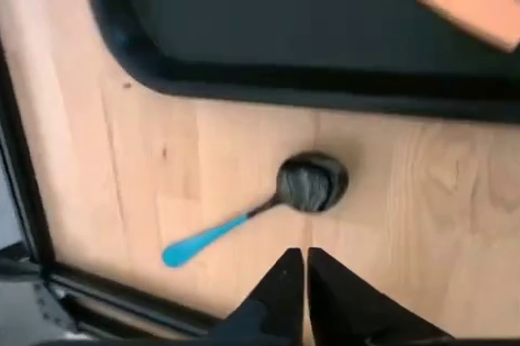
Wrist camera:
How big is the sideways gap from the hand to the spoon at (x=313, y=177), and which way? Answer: Close to 0.011m to the right.
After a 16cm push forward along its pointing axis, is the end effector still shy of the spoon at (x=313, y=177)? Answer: no
